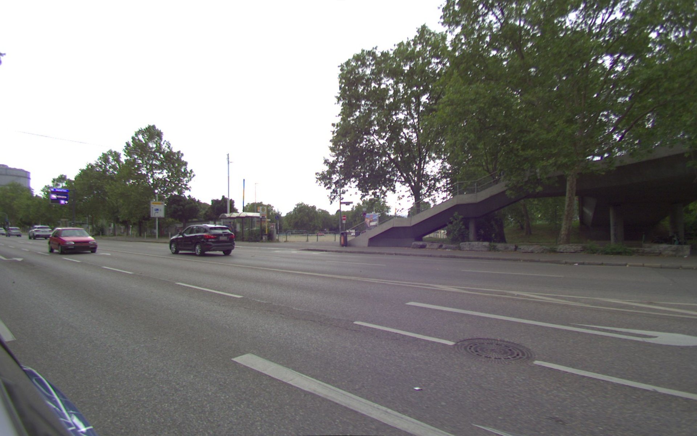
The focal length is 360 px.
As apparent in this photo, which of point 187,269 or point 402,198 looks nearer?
point 187,269

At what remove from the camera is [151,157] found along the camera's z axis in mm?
46330

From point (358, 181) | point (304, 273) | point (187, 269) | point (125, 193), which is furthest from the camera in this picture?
point (125, 193)

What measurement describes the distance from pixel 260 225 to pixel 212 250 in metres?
17.2

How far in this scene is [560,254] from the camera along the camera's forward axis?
17.7m

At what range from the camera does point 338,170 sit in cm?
3280

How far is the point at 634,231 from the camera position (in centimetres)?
4394

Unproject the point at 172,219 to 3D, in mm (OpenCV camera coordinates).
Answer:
(-22741, 302, 48434)

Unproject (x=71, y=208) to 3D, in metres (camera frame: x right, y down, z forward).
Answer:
(-46.91, -1.38, 62.59)

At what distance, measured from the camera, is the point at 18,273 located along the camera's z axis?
11.4 meters

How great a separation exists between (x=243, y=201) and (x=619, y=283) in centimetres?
3564

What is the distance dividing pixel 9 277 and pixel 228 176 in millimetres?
28561

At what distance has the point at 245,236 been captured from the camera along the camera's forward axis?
1815 cm

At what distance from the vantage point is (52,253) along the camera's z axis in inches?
777

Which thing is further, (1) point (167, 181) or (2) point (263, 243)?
(1) point (167, 181)

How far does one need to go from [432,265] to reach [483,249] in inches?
332

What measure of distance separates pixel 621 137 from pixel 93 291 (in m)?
21.5

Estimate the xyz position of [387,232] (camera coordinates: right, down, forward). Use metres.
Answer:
(3.17, 1.11, 25.88)

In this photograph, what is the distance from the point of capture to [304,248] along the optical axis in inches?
990

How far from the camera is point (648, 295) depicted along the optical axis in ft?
23.5

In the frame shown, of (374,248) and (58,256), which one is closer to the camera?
(58,256)

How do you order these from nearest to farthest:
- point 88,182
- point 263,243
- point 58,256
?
point 58,256
point 263,243
point 88,182

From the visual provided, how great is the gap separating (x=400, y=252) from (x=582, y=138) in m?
10.1
